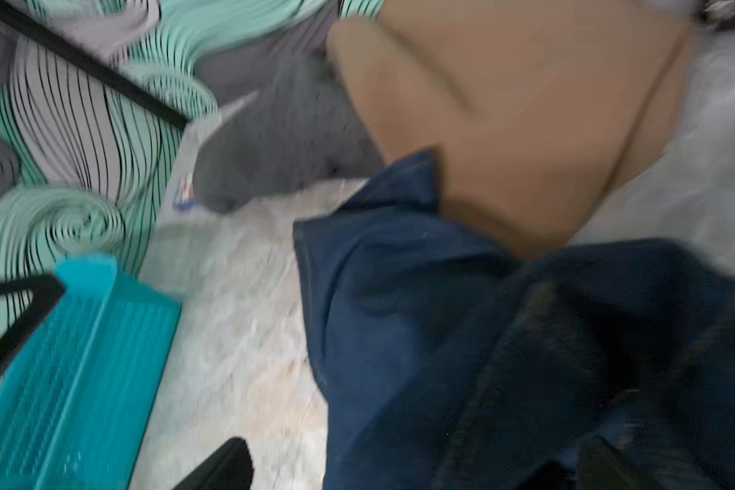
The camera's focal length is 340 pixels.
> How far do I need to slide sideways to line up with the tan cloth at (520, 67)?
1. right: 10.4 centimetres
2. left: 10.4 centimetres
1
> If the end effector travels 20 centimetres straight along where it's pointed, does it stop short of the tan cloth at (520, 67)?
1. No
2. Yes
2
